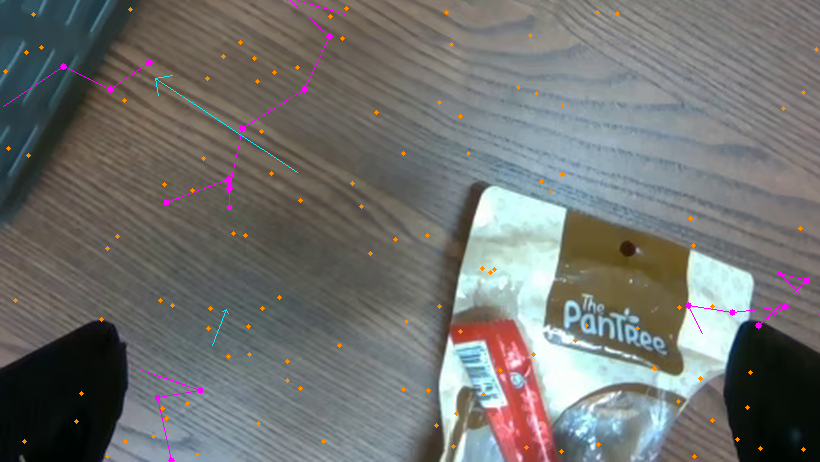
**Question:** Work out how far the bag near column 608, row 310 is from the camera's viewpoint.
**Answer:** roughly 28.7 cm

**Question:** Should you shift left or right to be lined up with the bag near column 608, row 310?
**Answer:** right

